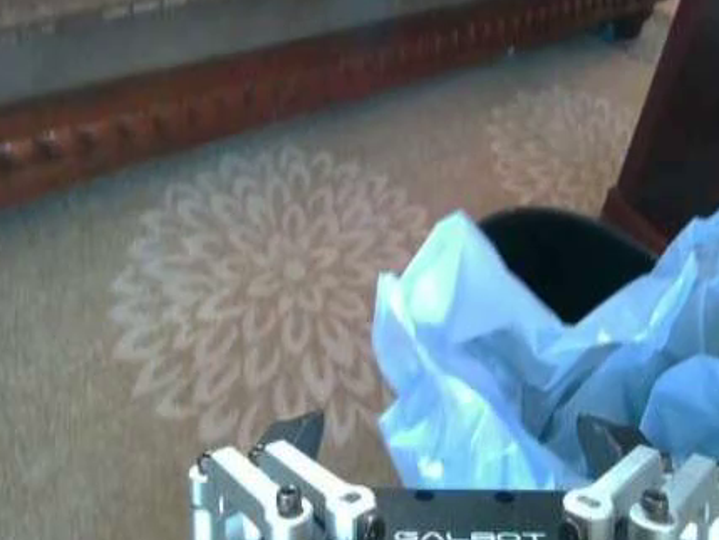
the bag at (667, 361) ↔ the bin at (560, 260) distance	13.3 cm.
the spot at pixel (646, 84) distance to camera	120.6 cm.
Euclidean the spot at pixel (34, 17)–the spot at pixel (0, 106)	13.7 cm.
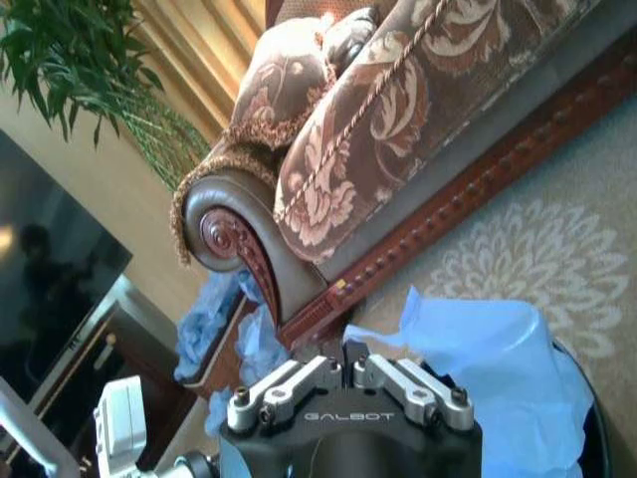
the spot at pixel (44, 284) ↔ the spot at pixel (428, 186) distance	207.3 cm.
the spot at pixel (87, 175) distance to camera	218.5 cm.
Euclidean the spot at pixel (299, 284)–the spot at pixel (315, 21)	92.0 cm.
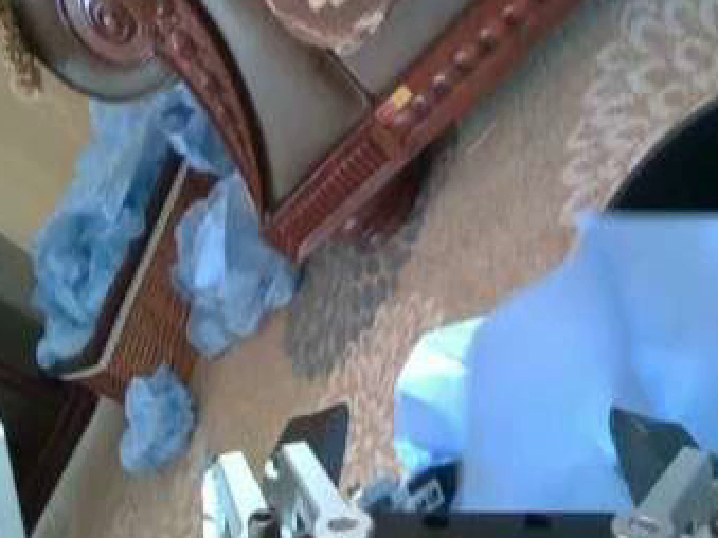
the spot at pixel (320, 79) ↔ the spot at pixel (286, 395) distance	42.6 cm.
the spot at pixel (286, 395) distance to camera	115.9 cm.
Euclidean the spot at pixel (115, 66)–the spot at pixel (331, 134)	28.8 cm.
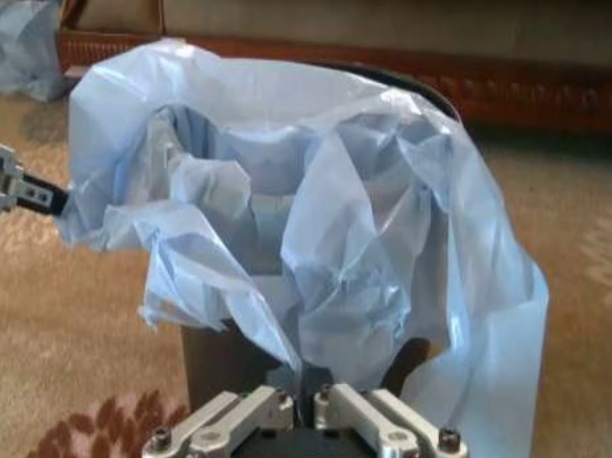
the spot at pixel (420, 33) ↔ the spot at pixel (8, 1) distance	112.8 cm.
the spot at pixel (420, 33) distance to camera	80.3 cm.
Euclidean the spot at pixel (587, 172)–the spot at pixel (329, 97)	80.8 cm.
